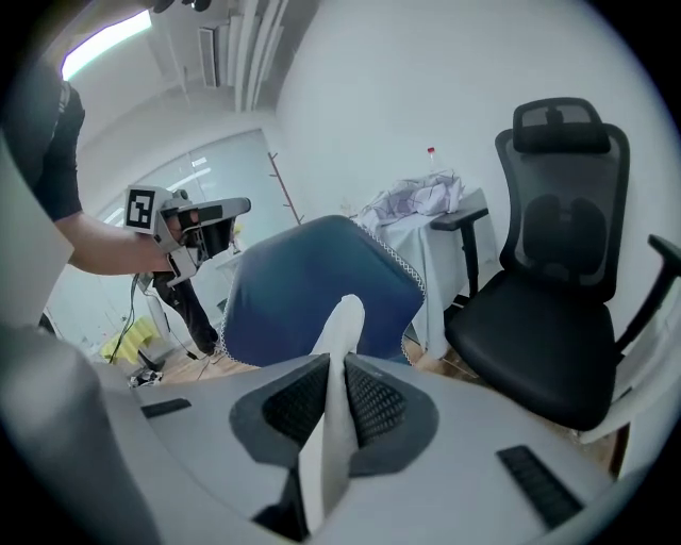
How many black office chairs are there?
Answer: There is one black office chair.
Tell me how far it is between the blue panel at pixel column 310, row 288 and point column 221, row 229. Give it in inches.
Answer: 7.7
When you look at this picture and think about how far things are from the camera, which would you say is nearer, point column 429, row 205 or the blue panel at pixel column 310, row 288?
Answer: blue panel at pixel column 310, row 288
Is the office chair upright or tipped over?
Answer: The office chair is upright.
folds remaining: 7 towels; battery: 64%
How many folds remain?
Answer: 7 towels
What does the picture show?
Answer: A gripper's jaws hold a pale, slender object in a white-walled room, with a dark blue padded item, a black office chair, a cloth-covered table and a person's arm with a handheld device nearby.
